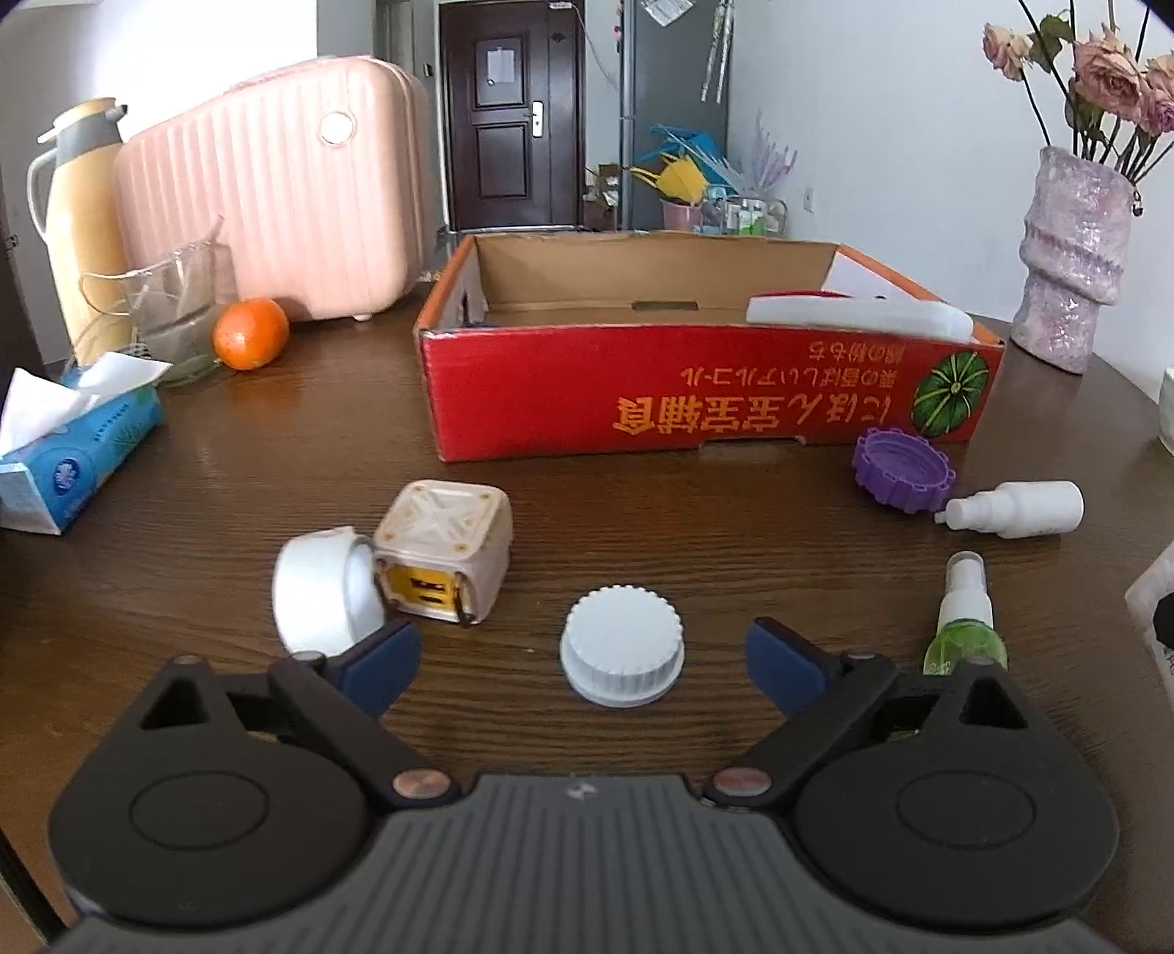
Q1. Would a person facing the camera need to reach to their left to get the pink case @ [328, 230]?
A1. No.

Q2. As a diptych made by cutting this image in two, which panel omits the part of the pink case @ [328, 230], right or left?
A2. Right.

